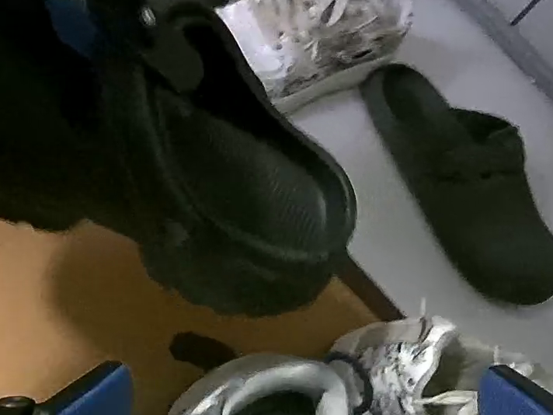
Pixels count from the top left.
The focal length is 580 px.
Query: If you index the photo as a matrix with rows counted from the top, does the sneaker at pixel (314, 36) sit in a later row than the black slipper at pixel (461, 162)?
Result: No
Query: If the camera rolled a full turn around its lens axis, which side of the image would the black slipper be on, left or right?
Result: Right
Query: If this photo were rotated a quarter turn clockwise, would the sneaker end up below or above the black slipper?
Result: Above
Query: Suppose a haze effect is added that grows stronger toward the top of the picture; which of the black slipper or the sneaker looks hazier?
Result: The sneaker
